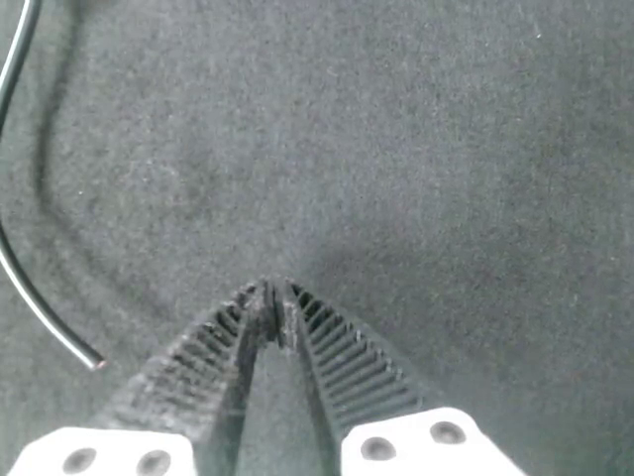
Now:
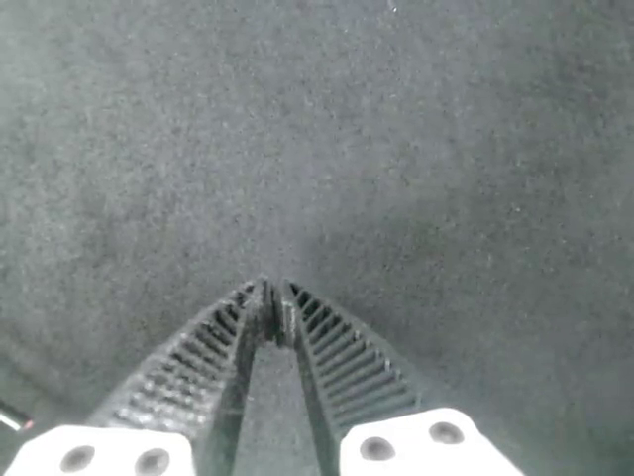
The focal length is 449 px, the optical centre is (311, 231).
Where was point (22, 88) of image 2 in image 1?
[148, 19]
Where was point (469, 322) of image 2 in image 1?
[541, 356]
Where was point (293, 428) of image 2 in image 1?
hidden
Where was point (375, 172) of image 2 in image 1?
[485, 190]
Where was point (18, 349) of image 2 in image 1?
[88, 283]
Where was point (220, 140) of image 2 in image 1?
[339, 122]
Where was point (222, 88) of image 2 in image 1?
[353, 71]
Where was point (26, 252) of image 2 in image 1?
[118, 187]
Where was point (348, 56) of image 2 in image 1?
[483, 70]
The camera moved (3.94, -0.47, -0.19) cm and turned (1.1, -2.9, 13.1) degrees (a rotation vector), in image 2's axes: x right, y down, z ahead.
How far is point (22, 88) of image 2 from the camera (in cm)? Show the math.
Match in image 1: (148, 19)
Lens distortion: small
With the camera's turn undone = (148, 19) rotated by (-1.1, 2.9, -13.1) degrees = (133, 72)
Shift in x = 133 - 22 = 111 px
Pixels from centre = 133 - 311 = -178 px
Depth = (focal length * move right - pixels from centre * move ahead) / shift = (449 * 3.94 - (-178) * (-0.19)) / 111 = (1769.06 - 33.82) / 111 = 1735.24 / 111 = 15.6 cm
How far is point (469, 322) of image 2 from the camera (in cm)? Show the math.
Match in image 1: (541, 356)
Lens distortion: small
With the camera's turn undone = (541, 356) rotated by (-1.1, 2.9, -13.1) degrees = (596, 309)
Shift in x = 596 - 469 = 127 px
Pixels from centre = 596 - 311 = 285 px
Depth = (focal length * move right - pixels from centre * move ahead) / shift = (449 * 3.94 - 285 * (-0.19)) / 127 = (1769.06 - (-54.15)) / 127 = 1823.21 / 127 = 14.4 cm
